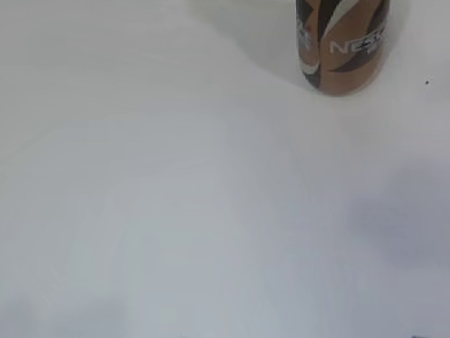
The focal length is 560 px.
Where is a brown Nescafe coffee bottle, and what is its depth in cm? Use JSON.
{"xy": [341, 7], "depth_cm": 31.5}
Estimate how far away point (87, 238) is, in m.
0.387
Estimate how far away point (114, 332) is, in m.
0.370
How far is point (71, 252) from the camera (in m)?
0.385
